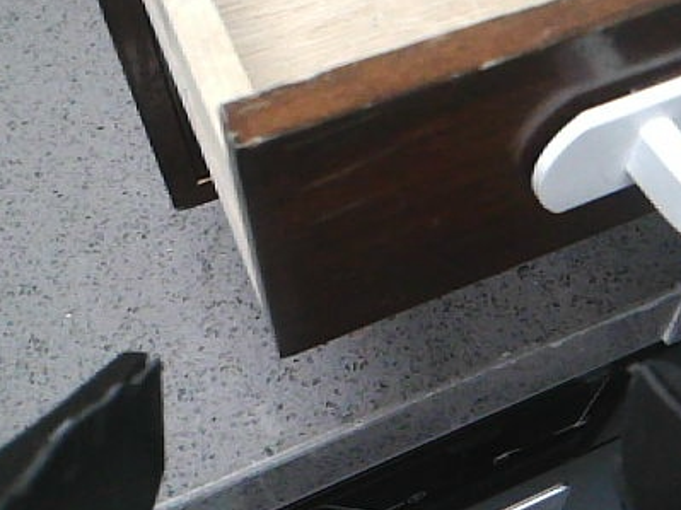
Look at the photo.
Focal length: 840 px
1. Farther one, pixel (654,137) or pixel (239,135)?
pixel (654,137)
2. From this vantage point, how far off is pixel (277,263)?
16.0 cm
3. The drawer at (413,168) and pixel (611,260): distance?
20.3 cm
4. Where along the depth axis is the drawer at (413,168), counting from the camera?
15.0 cm
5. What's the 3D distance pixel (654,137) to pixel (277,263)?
7.5 cm
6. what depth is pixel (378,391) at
30.6 cm
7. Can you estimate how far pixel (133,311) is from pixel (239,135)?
21.2 cm
